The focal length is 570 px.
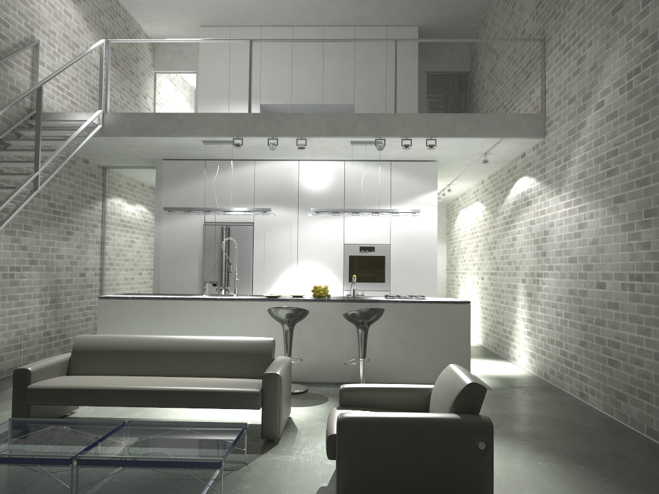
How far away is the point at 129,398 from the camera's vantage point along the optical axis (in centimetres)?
432

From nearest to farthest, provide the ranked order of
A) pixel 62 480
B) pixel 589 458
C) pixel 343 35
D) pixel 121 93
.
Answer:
pixel 62 480 → pixel 589 458 → pixel 121 93 → pixel 343 35

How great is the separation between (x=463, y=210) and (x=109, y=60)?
7608mm

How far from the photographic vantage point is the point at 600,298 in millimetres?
5498

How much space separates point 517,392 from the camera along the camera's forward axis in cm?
631

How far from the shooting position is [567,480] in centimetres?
364

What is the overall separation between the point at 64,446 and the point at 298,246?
18.0 ft

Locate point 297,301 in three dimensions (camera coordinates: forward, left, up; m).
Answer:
(6.70, 0.37, -0.65)

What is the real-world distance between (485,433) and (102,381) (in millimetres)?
3011

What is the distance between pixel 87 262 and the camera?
8900 mm

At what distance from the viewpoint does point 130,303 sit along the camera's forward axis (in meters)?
6.77

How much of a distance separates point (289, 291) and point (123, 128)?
10.7 feet

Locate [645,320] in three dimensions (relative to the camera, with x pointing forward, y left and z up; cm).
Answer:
(466, -258, -60)

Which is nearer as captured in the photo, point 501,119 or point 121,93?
point 501,119

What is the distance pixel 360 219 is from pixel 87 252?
168 inches

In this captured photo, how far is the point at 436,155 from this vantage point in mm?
8244

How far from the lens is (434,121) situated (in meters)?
7.14

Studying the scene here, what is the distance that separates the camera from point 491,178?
9.73m

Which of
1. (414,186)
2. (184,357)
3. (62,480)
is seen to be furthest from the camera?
(414,186)

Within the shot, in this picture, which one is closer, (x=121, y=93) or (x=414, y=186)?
(x=414, y=186)

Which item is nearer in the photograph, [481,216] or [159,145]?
[159,145]

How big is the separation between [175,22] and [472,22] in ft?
18.4

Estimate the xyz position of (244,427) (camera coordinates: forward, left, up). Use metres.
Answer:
(3.88, 0.58, -1.23)
